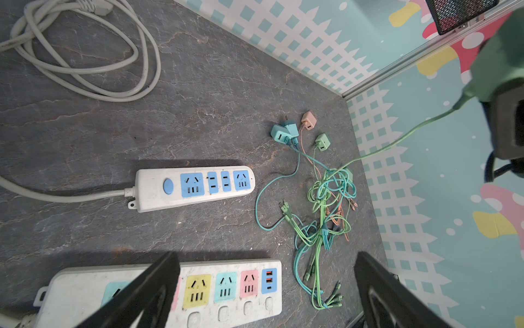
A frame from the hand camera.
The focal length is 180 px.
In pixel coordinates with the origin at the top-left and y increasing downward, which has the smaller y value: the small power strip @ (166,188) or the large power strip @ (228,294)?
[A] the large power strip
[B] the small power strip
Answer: [B]
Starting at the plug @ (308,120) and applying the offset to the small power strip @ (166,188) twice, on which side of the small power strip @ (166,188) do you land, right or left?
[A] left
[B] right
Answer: [A]
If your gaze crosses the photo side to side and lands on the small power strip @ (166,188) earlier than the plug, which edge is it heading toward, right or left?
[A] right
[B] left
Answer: [A]
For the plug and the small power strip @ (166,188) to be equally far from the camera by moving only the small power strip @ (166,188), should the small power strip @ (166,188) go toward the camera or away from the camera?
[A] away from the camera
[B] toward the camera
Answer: [A]
